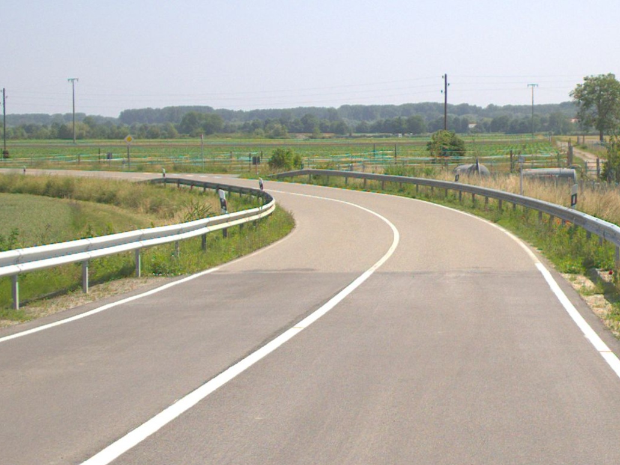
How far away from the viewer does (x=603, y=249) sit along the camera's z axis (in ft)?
115

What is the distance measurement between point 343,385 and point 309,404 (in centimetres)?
140

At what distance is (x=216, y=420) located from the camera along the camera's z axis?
1330 cm

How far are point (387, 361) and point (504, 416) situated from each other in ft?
14.0

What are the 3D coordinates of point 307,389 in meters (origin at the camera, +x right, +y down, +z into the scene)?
(-0.02, 1.16, 15.35)

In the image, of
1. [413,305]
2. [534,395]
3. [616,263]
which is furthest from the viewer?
[616,263]

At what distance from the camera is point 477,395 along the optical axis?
49.3 ft

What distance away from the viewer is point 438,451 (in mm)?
11928

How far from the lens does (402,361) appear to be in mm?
17814

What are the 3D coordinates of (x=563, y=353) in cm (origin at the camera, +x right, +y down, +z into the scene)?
(235, 111, 1900)

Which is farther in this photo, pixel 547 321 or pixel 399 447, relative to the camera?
pixel 547 321

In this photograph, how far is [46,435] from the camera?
40.8 ft

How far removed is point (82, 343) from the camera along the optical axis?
20.5m

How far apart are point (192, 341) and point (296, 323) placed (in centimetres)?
252

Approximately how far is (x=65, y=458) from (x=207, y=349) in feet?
24.8

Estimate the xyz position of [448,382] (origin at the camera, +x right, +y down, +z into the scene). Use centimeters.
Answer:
(107, 116, 1600)

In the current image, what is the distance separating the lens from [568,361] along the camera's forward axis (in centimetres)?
1806

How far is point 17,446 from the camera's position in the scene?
472 inches

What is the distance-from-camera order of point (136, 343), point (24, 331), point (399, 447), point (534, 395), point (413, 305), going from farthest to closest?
point (413, 305) > point (24, 331) > point (136, 343) > point (534, 395) > point (399, 447)

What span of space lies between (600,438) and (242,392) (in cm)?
329

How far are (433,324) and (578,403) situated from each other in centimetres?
768

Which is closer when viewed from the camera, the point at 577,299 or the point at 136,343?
the point at 136,343

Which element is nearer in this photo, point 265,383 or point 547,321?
point 265,383
